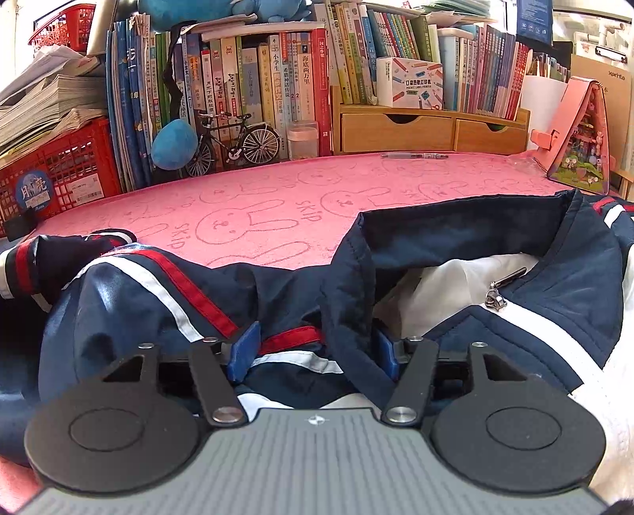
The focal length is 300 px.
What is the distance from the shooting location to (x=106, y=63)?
27.8 cm

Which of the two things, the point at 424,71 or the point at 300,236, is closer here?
the point at 300,236

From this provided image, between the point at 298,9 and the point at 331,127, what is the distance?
0.238 meters

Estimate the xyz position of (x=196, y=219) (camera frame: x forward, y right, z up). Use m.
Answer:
(0.307, -0.132, 0.041)

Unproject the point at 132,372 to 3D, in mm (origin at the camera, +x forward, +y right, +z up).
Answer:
(74, -57, -36)

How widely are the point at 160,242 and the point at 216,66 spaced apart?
314 mm

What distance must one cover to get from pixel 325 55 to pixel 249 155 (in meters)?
0.207

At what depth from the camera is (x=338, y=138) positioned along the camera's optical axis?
0.477m

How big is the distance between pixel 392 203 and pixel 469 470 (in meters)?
0.313

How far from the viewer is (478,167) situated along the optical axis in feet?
1.535

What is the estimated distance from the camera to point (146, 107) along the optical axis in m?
0.354

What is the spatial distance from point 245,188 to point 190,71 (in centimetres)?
22.8

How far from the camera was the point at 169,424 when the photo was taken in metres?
0.052

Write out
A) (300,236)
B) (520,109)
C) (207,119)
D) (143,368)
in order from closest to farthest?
(143,368)
(300,236)
(207,119)
(520,109)

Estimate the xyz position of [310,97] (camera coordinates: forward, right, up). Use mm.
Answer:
(442, -10, 264)

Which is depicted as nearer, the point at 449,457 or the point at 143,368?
the point at 449,457

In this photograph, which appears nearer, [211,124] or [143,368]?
[143,368]

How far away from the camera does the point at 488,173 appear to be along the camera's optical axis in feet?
1.449

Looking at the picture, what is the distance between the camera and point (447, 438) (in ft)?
0.156

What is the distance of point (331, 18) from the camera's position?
406 millimetres

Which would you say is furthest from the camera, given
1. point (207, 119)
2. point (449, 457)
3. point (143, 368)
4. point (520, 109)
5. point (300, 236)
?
point (520, 109)

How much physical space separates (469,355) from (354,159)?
0.431 m

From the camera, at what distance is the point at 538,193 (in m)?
0.379
